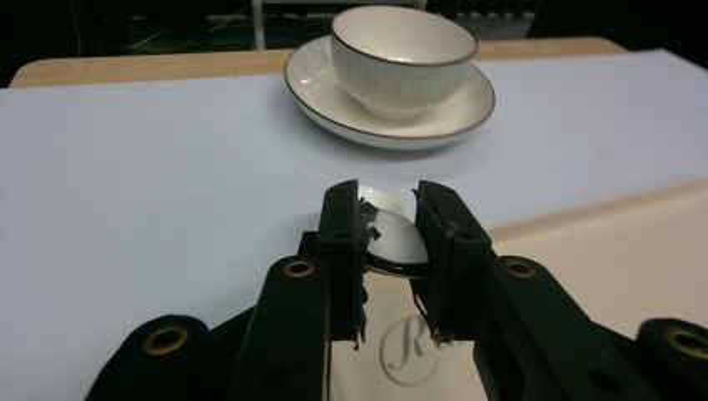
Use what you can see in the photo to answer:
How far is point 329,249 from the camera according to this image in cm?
7.8

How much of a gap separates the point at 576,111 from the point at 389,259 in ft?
1.22

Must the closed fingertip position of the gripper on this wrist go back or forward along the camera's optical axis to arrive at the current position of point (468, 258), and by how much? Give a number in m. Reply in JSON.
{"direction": "back", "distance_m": 0.035}

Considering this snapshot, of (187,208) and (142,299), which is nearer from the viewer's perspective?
(142,299)

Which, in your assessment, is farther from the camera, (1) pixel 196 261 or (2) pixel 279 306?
(1) pixel 196 261

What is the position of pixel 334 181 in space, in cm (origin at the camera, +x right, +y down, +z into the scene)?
(-1.4, -1.4, 26.5)

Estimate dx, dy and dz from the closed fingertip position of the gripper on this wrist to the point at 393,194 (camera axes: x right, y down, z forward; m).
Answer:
(0.018, -0.012, 0.146)

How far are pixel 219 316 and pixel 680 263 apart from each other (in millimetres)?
293

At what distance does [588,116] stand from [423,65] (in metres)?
0.23

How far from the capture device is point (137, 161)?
259mm

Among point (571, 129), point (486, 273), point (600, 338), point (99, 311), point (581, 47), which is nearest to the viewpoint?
point (600, 338)

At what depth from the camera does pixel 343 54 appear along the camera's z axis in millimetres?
260

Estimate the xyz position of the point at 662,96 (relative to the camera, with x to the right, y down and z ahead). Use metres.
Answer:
(0.357, -0.122, 0.417)

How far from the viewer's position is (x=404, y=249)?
94 mm

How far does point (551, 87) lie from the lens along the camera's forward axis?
40.1 centimetres

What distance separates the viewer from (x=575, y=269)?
0.744ft

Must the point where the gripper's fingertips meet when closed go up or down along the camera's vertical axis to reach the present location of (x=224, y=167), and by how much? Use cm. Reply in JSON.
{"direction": "up", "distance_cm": 3.1}

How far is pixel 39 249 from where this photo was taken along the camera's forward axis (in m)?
0.20

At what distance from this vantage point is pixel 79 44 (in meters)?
1.15

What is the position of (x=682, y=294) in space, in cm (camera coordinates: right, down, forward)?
(20.3, 5.8, 22.2)

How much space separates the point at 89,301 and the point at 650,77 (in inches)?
23.83

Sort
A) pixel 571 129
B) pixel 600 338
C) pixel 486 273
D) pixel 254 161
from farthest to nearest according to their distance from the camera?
pixel 571 129 → pixel 254 161 → pixel 486 273 → pixel 600 338

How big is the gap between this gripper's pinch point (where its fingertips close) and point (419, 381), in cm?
10.0

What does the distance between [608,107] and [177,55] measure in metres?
0.48

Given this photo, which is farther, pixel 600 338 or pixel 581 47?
pixel 581 47

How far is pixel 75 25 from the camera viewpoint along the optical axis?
1122 millimetres

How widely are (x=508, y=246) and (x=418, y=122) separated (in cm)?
13.0
